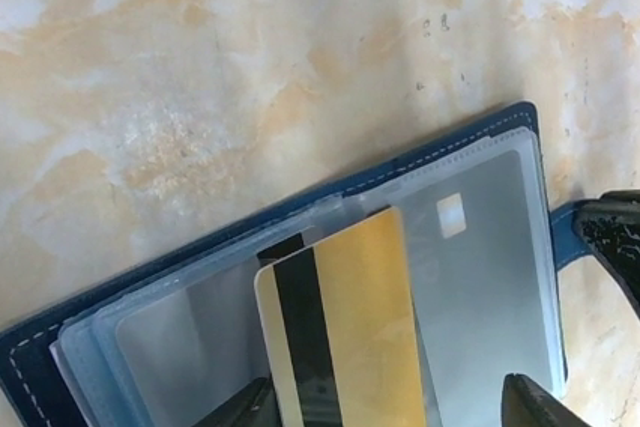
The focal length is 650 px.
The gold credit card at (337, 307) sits 2.3 cm from the gripper's fingertips.
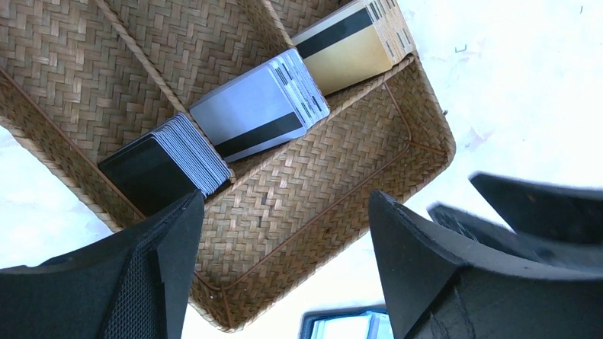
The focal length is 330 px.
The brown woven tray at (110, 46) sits 19.4 cm from the gripper's fingertips.
